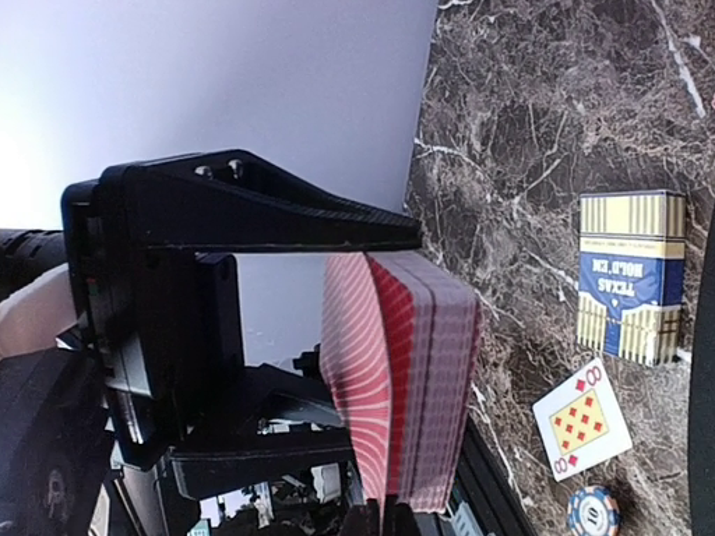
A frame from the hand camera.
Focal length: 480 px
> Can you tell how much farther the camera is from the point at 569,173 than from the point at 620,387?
4.6 cm
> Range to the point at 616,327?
23.4 cm
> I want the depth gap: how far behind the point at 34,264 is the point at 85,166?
36.4 cm
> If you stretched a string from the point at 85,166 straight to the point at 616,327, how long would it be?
57.0 cm
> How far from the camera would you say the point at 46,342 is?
11.6 cm
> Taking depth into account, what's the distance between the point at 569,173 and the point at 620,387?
14.4 cm
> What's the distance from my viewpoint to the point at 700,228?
19.6 cm
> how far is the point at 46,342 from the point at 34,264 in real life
4.8 cm
